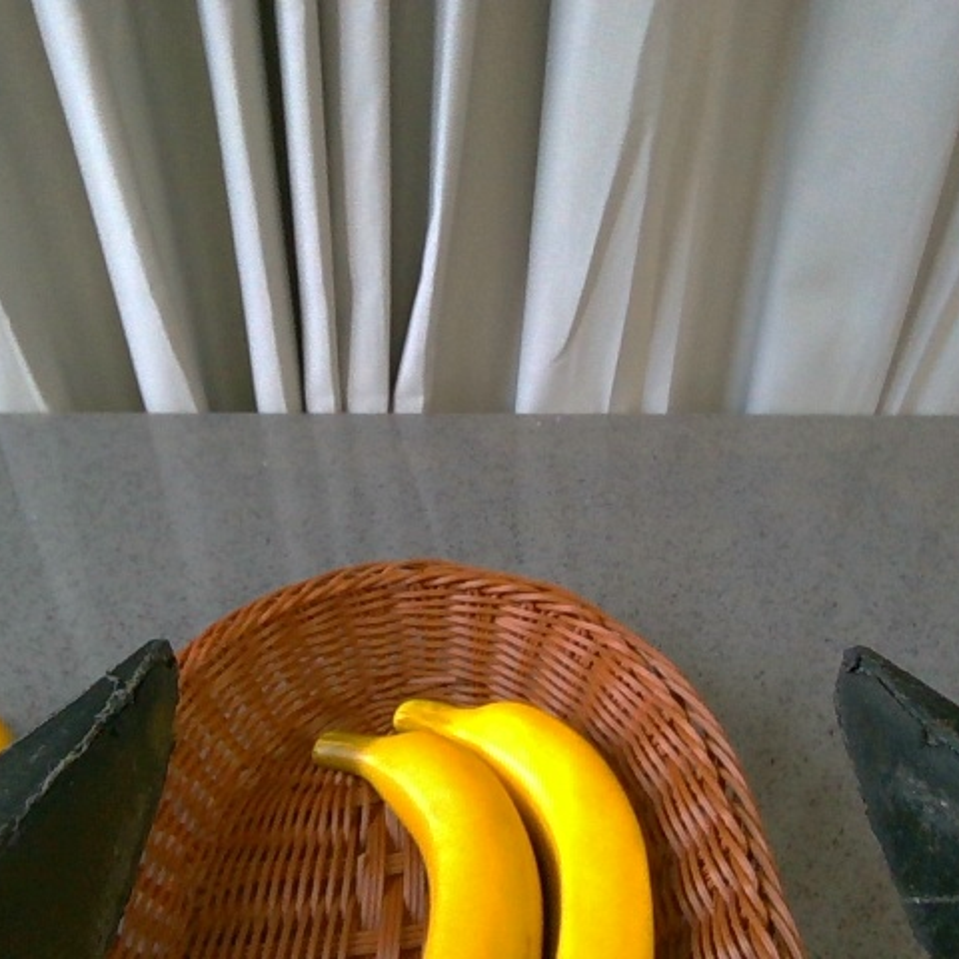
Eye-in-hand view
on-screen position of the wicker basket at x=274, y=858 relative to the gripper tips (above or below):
below
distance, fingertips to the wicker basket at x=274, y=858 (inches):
10.3
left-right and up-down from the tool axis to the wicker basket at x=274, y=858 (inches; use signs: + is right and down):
[-3.0, 8.6]
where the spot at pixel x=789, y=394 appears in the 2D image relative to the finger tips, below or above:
above
